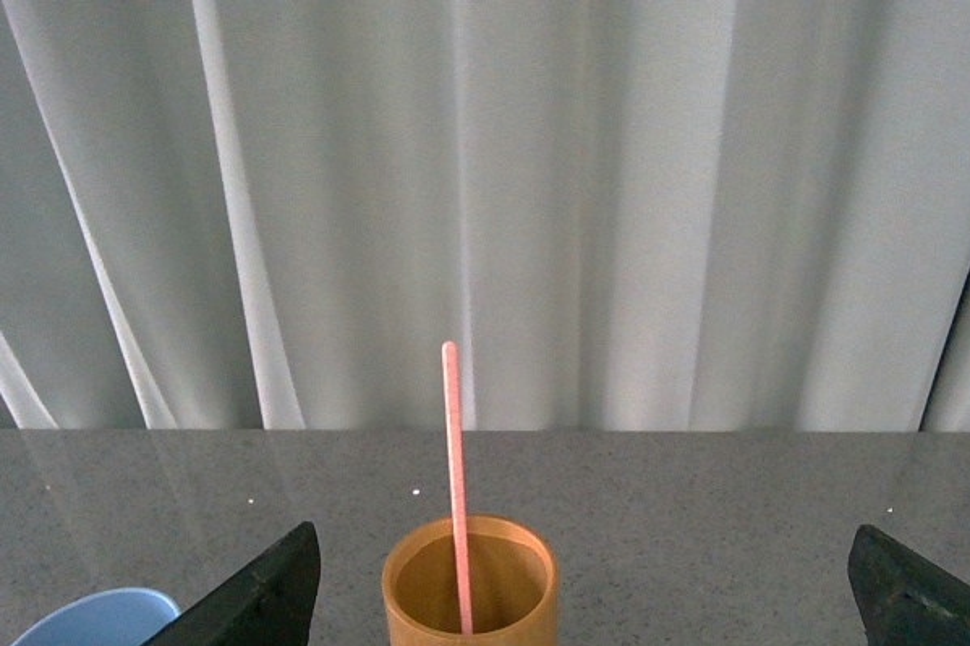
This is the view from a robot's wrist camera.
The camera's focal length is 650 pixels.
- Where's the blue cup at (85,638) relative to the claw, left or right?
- Left
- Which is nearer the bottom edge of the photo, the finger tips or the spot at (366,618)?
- The spot at (366,618)
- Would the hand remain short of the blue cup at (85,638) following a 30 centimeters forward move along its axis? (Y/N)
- N
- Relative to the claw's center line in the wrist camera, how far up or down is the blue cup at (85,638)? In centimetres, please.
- 19.5 centimeters down
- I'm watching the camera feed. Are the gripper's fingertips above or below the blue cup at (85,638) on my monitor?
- Above
